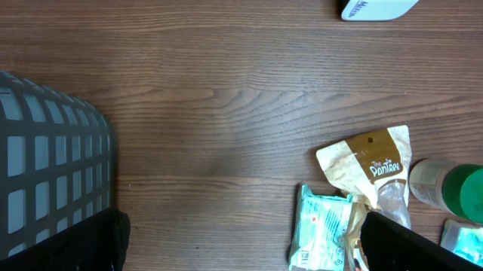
vertical aim offset for the white barcode scanner seen at (385,11), gripper frame	Up 8 cm.
the white barcode scanner seen at (385,11) axial distance ahead of gripper	29 cm.
fingertip plane to the grey basket seen at (57,138)	10 cm.
